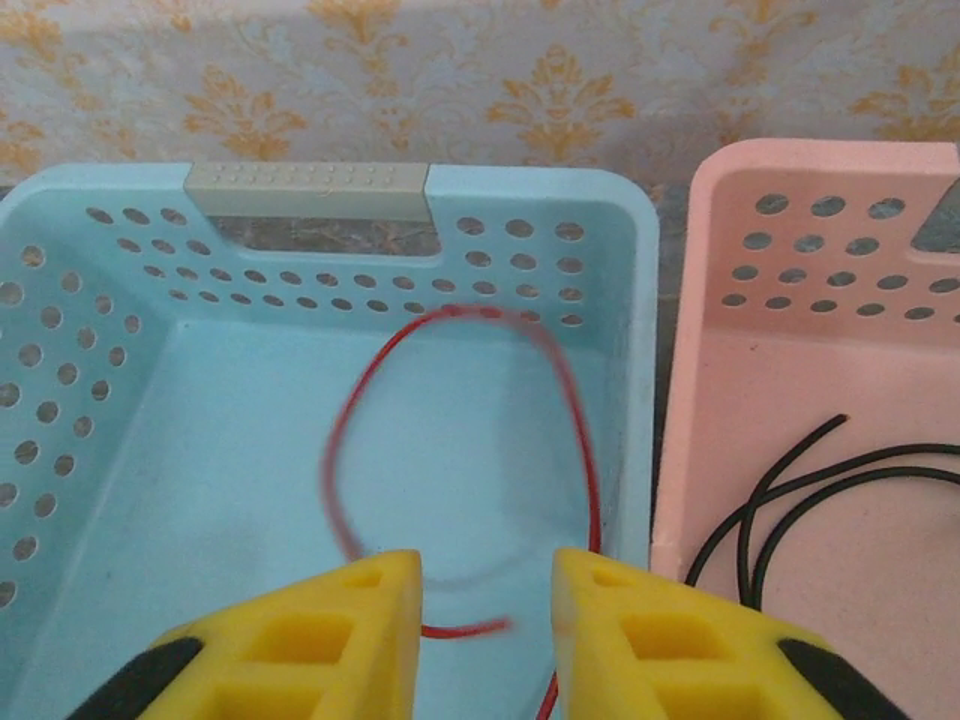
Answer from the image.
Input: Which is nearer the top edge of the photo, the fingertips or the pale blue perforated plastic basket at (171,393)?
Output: the pale blue perforated plastic basket at (171,393)
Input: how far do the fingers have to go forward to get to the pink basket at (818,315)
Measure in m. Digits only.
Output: 0.12
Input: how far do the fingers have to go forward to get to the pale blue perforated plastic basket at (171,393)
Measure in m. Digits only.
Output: 0.14
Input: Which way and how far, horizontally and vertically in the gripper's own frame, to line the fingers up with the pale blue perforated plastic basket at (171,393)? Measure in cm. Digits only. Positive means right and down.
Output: [-13, 5]
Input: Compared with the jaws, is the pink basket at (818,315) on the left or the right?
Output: right
